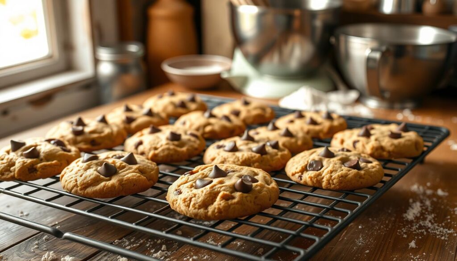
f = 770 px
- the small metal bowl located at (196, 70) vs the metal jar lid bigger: small metal bowl
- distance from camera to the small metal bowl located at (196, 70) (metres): 1.36
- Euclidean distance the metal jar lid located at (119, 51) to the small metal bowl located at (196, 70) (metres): 0.14
